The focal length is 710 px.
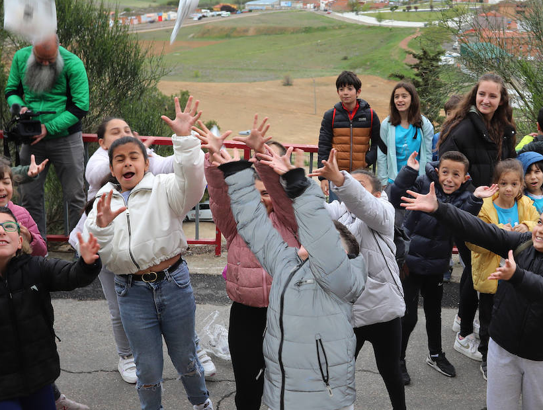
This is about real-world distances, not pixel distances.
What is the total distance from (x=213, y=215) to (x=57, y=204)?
5.57 meters

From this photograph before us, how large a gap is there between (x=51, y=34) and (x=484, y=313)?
4.67m

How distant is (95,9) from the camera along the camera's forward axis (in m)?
11.2

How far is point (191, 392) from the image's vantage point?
4.29 metres

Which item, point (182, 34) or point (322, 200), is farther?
point (182, 34)

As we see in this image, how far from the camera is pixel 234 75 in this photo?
172ft

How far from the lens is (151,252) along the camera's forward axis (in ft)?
12.7

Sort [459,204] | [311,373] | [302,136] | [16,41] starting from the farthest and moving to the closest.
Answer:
1. [302,136]
2. [16,41]
3. [459,204]
4. [311,373]

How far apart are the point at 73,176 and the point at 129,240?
343 centimetres

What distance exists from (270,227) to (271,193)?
0.53 feet

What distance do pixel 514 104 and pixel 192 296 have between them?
1204 centimetres

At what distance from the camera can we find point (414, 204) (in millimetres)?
3548

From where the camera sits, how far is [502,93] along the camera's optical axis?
5787 millimetres

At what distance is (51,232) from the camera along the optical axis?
875 centimetres

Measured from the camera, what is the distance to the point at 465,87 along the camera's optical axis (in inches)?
690

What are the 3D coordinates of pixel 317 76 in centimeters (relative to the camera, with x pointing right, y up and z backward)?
(329, 919, -5146)

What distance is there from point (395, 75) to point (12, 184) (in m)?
28.3

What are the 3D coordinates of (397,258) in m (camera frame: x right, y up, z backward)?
(0.82, -0.35, -4.58)

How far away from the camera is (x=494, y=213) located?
4.86m

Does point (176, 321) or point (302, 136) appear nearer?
point (176, 321)

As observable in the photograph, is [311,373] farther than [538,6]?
No

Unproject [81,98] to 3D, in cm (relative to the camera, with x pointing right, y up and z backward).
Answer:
(-179, 100, -683)

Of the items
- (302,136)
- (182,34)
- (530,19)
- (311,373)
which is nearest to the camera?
(311,373)
